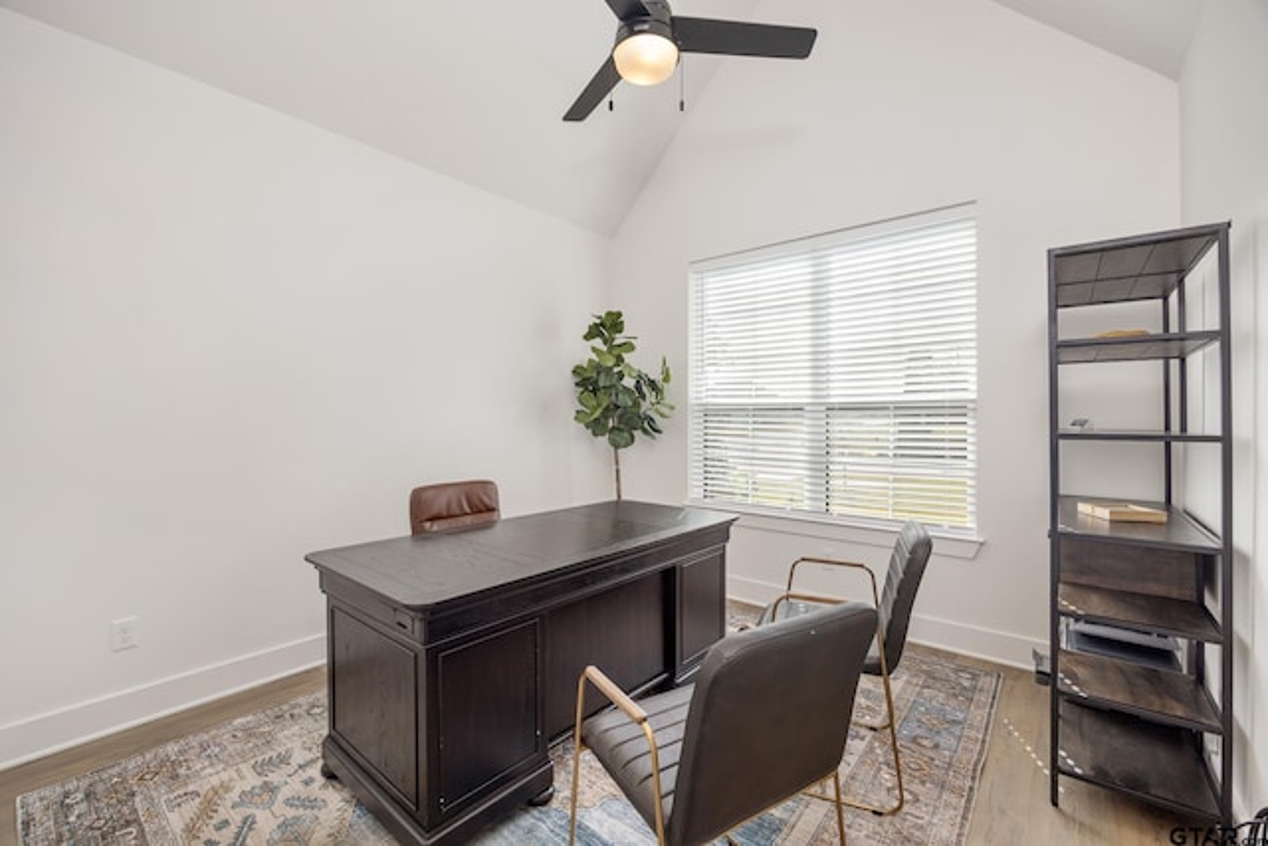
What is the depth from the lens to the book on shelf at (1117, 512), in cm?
197.8
